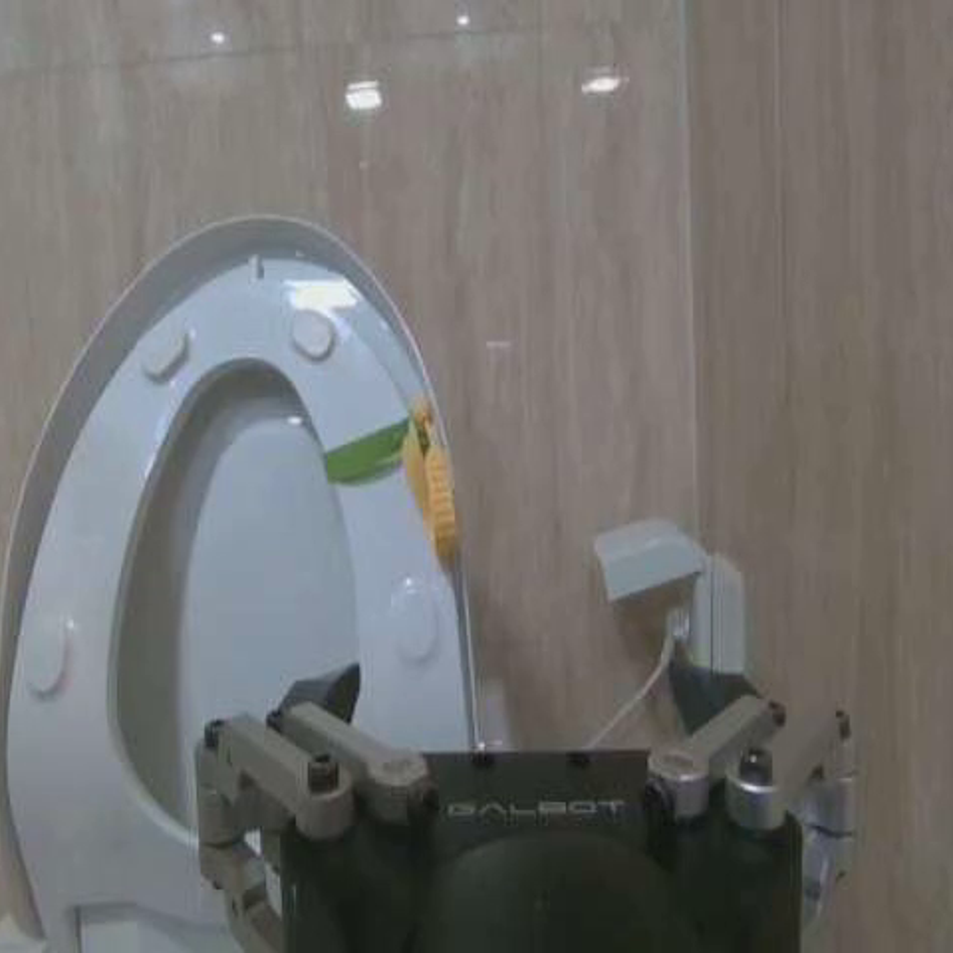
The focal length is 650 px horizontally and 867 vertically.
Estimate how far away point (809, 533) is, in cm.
55.3
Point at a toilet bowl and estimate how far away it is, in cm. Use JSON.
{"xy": [219, 544], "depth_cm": 57.8}
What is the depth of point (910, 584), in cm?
42.4
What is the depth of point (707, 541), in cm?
81.6
